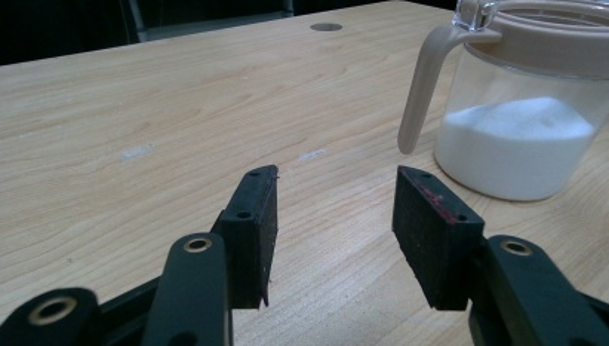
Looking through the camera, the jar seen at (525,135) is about 16.2 cm away.
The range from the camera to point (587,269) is 15.0 cm.
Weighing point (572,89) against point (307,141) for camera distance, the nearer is point (572,89).
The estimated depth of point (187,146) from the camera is 23.6 cm.
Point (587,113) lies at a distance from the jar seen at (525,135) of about 2.6 cm.
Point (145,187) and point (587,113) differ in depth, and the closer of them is point (587,113).
